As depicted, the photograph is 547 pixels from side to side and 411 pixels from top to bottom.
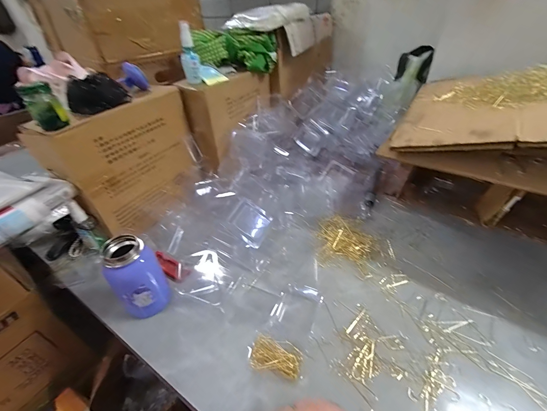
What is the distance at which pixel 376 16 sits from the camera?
83.3cm

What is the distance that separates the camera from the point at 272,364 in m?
0.371

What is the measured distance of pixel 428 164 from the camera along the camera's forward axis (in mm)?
462

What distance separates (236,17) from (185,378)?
81.4cm

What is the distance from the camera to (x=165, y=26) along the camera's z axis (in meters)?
0.724

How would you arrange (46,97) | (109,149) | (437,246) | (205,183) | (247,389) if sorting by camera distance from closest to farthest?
(247,389)
(46,97)
(109,149)
(437,246)
(205,183)

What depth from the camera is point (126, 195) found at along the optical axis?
559mm

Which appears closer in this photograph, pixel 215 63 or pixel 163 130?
pixel 163 130

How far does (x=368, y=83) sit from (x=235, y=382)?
2.834 ft

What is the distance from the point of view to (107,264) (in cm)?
37.7

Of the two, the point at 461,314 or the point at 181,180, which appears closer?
the point at 461,314

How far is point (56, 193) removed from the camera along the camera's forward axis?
1.537 ft

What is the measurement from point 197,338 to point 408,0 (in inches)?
40.11

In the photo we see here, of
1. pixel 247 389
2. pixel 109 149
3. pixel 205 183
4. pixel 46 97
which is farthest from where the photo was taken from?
pixel 205 183

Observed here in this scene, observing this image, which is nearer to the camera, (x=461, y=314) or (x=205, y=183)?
(x=461, y=314)

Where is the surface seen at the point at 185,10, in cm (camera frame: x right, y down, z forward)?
(-25.2, -55.9, 74.2)

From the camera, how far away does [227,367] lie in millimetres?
384

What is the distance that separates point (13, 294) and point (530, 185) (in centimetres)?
93.4

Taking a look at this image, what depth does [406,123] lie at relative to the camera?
0.523 meters

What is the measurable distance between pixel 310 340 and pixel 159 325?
25.3cm

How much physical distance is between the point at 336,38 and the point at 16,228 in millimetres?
1044

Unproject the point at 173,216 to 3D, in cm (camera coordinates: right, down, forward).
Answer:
(-25.0, 2.7, 64.7)

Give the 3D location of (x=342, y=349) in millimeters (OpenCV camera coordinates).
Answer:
(104, 218, 392)
